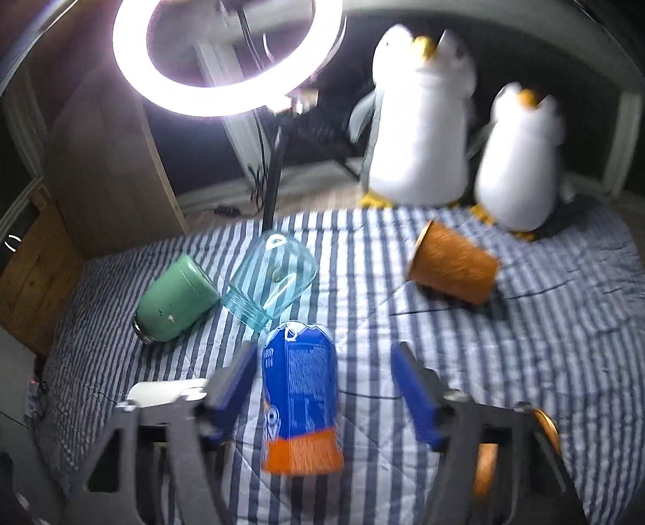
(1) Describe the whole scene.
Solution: A glowing ring light shines over a blue and white striped cover, with two penguin plush toys sitting at the back. A green cup, a clear bluish cup, an orange-brown cup and a blue and orange package lie on the cover. Two dark gripper jaws reach in from the bottom edge.
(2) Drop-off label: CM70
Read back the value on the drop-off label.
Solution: The drop-off label value is CM70.
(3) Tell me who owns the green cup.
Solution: Can't tell from the photo.
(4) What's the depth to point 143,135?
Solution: 32 cm, roughly.
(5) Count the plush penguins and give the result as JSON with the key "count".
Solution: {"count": 2}
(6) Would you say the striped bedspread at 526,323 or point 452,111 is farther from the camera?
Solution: Point 452,111, it's more distant.
